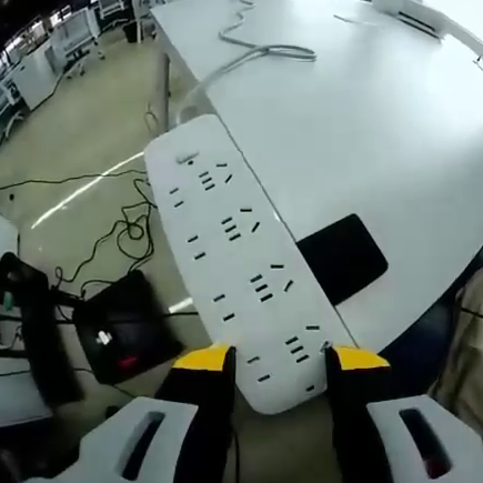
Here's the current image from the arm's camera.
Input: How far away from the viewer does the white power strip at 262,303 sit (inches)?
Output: The camera is 5.1 in from the white power strip at 262,303.
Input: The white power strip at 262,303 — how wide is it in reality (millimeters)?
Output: Best guess: 71 mm.
